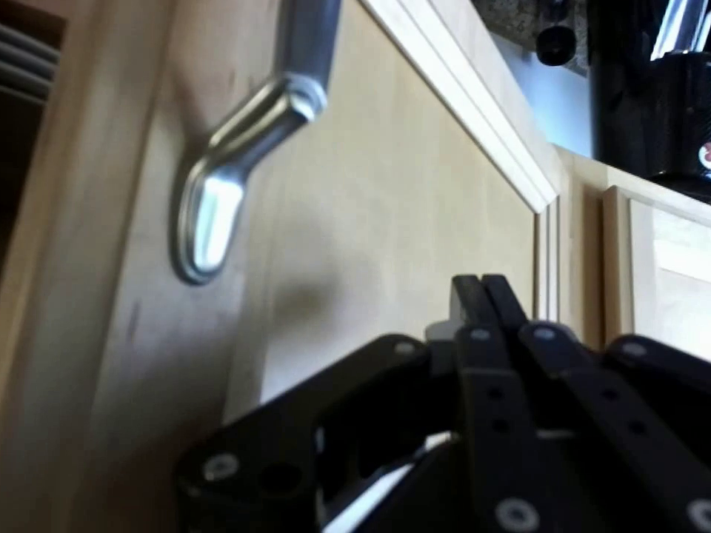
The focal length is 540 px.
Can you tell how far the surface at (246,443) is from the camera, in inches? I'd estimate 3.6 in.
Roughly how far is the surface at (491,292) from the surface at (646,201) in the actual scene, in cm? approx 35.4 cm
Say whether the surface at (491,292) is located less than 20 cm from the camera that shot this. yes
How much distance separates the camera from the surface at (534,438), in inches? Depth: 3.4 in.
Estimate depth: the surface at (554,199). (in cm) Maybe 37.9 cm.
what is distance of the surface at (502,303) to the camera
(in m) Estimated at 0.149 m.
